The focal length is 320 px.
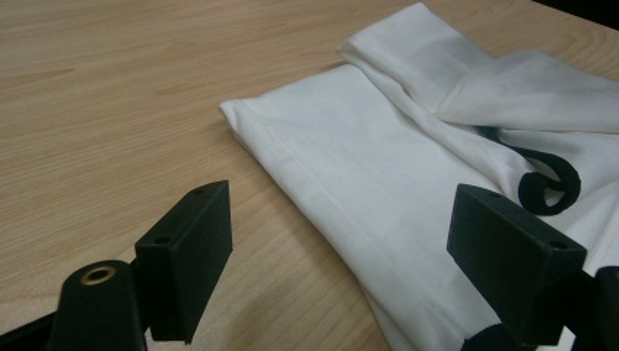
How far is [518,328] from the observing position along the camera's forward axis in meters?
0.065

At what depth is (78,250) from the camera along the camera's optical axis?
122 mm

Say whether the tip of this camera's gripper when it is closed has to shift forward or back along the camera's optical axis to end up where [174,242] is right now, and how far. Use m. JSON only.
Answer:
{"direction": "back", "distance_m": 0.052}

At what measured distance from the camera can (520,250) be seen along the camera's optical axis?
2.52 inches

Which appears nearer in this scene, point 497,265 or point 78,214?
point 497,265

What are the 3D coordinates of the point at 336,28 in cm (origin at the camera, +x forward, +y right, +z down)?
(30.6, 2.6, -14.3)

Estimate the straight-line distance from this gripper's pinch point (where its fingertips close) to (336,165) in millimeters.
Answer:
43

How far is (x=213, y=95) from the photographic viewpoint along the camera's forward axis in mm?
205

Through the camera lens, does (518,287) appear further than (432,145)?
No

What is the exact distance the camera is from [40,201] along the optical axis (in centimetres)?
13.6

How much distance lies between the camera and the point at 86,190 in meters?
0.142

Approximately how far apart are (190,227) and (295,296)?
0.216 ft

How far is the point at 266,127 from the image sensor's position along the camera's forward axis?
162 millimetres

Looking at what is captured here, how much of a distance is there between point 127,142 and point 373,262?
13.8cm

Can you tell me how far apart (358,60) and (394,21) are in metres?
0.048

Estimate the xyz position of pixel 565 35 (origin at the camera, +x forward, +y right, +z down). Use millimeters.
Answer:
(366, 298, -163)

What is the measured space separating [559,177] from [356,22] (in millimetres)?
244

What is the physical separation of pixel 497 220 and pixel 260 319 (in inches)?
3.28

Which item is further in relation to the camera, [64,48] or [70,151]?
[64,48]

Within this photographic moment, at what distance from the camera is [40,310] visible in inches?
4.19

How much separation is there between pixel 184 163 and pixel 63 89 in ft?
0.340

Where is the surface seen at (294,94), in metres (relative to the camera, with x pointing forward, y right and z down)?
(0.186, -0.009, -0.048)

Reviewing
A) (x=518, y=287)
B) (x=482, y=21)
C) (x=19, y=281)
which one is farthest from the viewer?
(x=482, y=21)

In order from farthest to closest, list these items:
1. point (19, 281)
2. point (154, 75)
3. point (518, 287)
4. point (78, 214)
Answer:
point (154, 75)
point (78, 214)
point (19, 281)
point (518, 287)

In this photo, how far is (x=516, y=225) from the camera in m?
0.065

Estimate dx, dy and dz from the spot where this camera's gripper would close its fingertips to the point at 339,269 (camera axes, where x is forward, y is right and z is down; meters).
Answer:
(0.016, 0.003, 0.031)

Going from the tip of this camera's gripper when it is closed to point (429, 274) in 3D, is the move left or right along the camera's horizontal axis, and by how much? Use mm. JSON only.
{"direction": "right", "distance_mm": 32}
